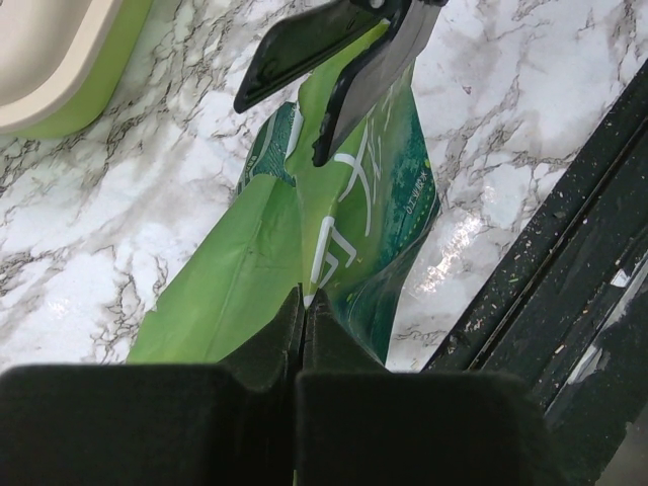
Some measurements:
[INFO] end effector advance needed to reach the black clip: 1.4 cm
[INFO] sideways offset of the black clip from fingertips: Right by 0.5 cm
